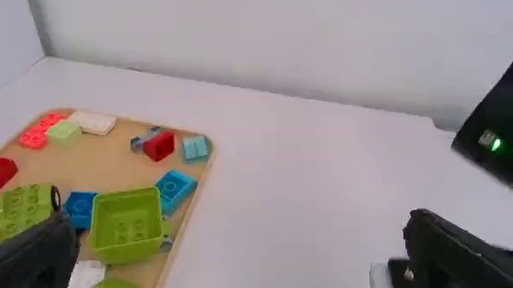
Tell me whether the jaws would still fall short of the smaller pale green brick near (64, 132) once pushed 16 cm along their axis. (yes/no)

yes

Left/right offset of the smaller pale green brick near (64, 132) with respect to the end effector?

left: 236 mm

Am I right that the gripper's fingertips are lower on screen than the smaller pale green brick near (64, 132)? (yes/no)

yes

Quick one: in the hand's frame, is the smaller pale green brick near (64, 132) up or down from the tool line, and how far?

down: 160 mm

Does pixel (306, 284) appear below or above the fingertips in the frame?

below

